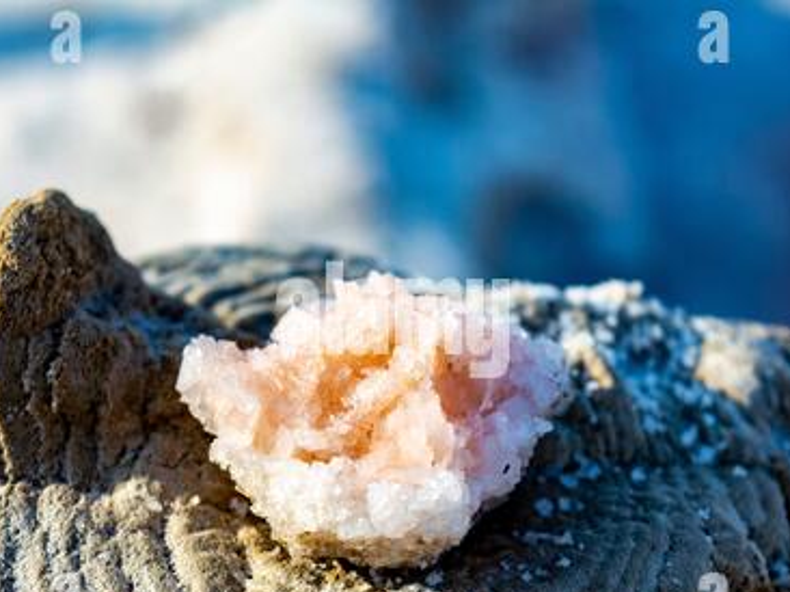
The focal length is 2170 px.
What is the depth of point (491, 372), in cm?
30.9
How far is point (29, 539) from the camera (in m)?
0.300
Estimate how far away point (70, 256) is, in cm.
31.7
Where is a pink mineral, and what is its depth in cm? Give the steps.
Pixel: (376, 420)
Opposite edges: (212, 433), (566, 394)
Size in pixels = √((566 - 212)² + (433 - 394)²) = 356 px
Real size ≈ 5.0 cm
Distance = focal length × real size / size in pixels = 2170 × 5.0 / 356 = 30.5 cm
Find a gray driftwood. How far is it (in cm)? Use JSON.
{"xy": [203, 569], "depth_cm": 29.8}
